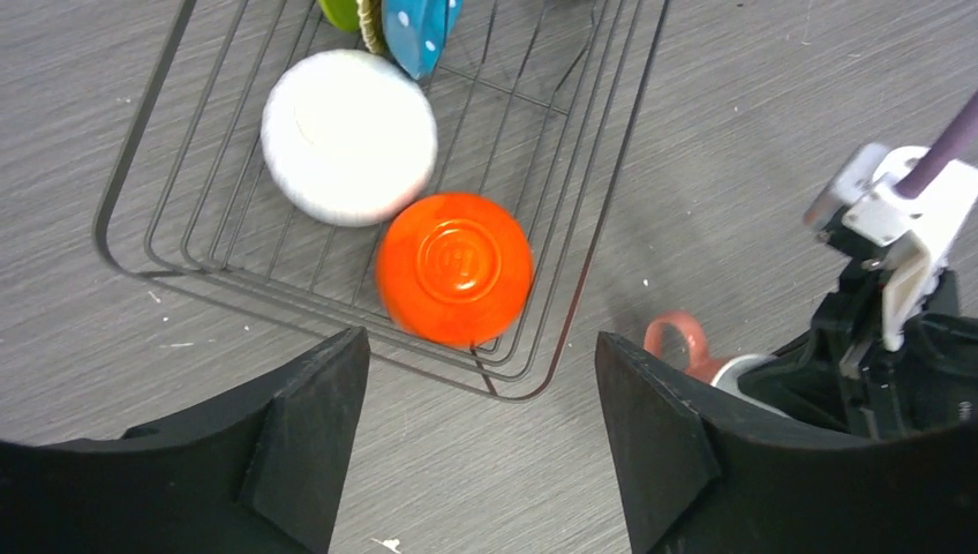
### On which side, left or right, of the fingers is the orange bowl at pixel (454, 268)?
To reach the orange bowl at pixel (454, 268), the hand has to go left.

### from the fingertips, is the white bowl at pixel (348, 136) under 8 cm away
No

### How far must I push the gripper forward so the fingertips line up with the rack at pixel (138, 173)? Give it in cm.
The forward offset of the rack at pixel (138, 173) from the gripper's fingertips along the gripper's pointing direction is 20.6 cm.

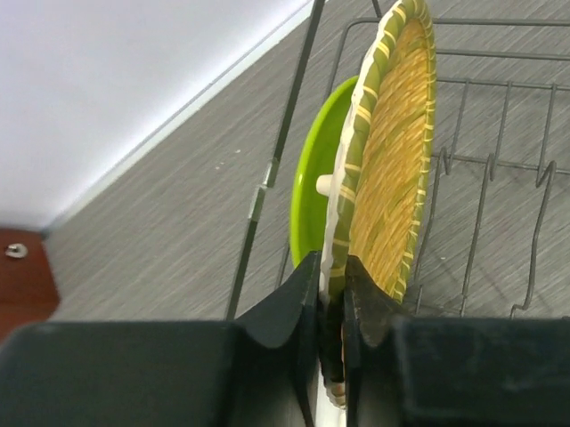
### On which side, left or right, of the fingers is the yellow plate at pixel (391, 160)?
To reach the yellow plate at pixel (391, 160), the hand has to go right.

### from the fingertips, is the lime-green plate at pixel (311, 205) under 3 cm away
No

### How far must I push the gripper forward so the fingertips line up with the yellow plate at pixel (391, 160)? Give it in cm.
The forward offset of the yellow plate at pixel (391, 160) from the gripper's fingertips along the gripper's pointing direction is 5.6 cm.

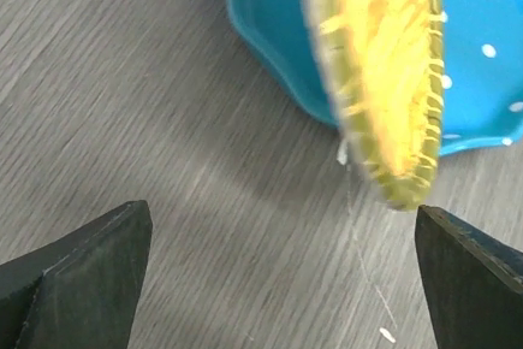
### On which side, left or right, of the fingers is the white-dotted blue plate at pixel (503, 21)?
To reach the white-dotted blue plate at pixel (503, 21), the hand has to go right.

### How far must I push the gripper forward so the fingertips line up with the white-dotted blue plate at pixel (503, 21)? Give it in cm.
The forward offset of the white-dotted blue plate at pixel (503, 21) from the gripper's fingertips along the gripper's pointing direction is 15.7 cm.

